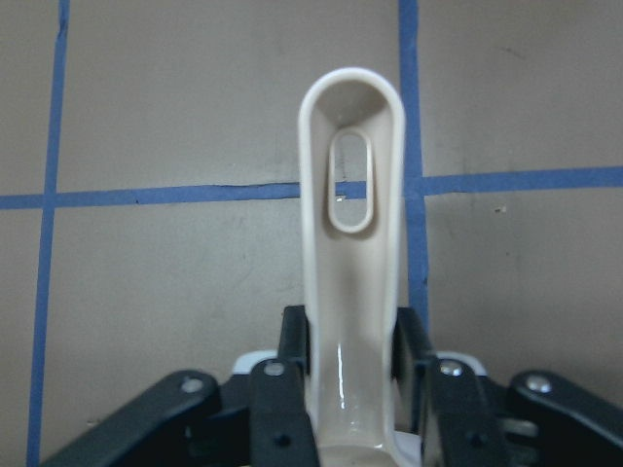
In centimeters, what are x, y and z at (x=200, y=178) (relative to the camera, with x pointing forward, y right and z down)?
(27.6, -7.1, -3.3)

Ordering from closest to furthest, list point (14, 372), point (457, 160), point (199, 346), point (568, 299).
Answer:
point (568, 299) < point (457, 160) < point (199, 346) < point (14, 372)

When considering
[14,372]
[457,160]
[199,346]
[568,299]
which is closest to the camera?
[568,299]

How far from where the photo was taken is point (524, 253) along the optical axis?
0.23m

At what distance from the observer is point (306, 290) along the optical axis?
145mm

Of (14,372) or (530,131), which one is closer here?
(530,131)

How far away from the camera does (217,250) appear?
26.7cm

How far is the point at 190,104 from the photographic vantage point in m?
0.28

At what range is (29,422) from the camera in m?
0.29

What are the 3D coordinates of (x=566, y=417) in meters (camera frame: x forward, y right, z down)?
(0.094, 0.052, 0.039)

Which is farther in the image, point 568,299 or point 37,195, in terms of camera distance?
point 37,195

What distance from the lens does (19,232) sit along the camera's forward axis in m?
0.31

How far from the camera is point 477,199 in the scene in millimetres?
233

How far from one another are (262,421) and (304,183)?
0.08m

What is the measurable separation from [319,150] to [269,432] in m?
0.10

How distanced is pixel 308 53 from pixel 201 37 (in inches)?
2.90

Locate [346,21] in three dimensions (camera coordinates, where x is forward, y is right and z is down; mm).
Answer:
(262, 18, -122)

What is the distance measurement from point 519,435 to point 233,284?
0.19 meters

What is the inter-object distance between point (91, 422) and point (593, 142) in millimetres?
323

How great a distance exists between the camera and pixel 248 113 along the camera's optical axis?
272 mm

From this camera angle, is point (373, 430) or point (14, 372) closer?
point (373, 430)

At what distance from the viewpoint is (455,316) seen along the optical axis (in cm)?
22.9

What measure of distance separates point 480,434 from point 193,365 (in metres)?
0.21
